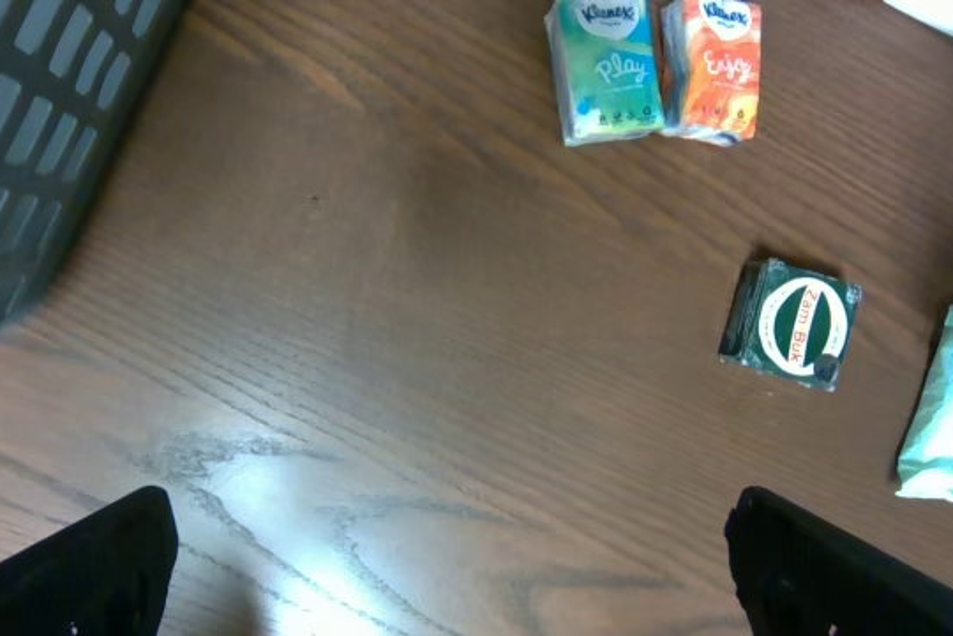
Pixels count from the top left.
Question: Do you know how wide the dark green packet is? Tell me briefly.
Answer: Looks like 3 inches.

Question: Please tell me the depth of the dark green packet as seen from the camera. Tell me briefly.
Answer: That's 13 inches.

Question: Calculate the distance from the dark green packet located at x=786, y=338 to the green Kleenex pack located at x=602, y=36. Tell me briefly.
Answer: About 8 inches apart.

